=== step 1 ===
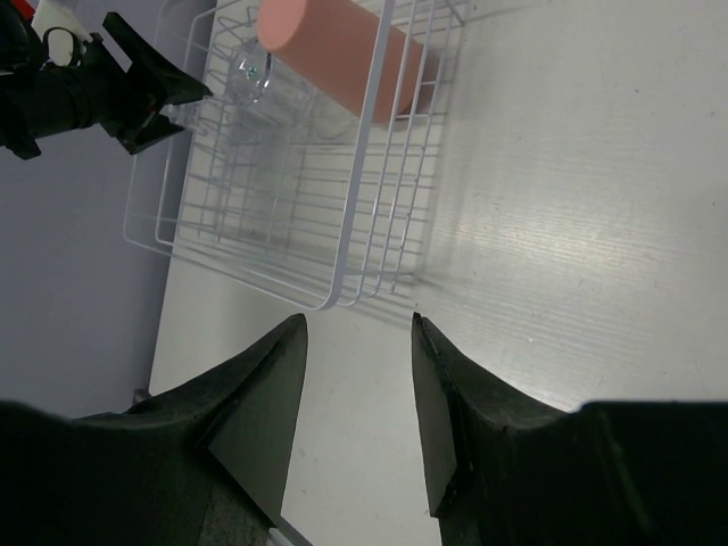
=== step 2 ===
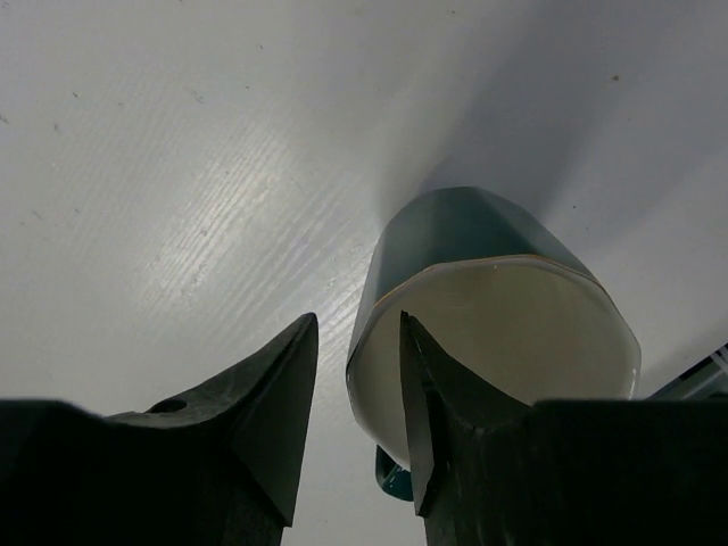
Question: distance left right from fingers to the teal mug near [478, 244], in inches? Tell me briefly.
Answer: Looks like 1.4 inches to the right.

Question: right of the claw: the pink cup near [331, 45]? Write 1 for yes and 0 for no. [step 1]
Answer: 0

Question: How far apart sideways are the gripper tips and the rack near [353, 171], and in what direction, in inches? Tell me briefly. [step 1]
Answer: Estimate: 0.4 inches to the left.

